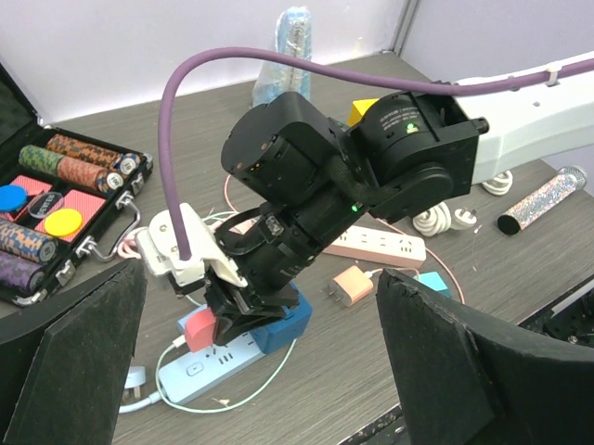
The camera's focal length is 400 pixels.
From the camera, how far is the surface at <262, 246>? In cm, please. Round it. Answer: Its depth is about 32 centimetres.
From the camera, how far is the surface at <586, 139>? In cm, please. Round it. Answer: Its depth is about 28 centimetres.
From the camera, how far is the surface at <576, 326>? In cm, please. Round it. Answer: Its depth is about 58 centimetres.
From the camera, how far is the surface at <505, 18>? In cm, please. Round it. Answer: Its depth is about 87 centimetres.
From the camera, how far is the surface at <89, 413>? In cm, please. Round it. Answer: Its depth is about 10 centimetres.
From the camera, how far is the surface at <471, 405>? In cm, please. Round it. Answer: Its depth is about 8 centimetres.
